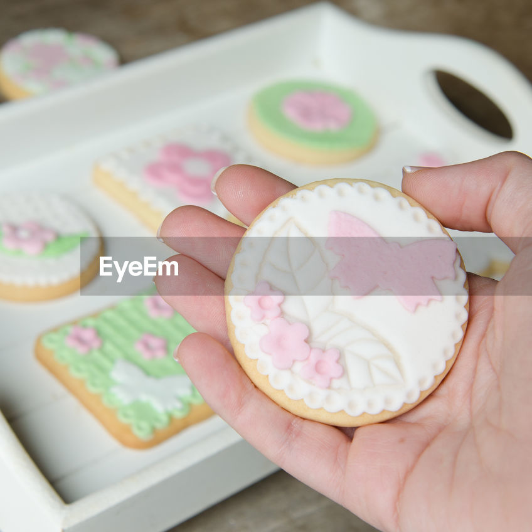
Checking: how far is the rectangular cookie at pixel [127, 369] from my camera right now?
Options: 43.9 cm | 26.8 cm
43.9 cm
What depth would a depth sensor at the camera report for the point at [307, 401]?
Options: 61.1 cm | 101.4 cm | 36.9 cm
36.9 cm
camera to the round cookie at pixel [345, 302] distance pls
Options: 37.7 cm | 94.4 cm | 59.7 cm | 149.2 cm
37.7 cm
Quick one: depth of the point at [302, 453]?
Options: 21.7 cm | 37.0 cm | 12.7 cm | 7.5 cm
37.0 cm
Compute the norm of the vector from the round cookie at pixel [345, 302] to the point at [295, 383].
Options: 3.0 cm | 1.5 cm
3.0 cm
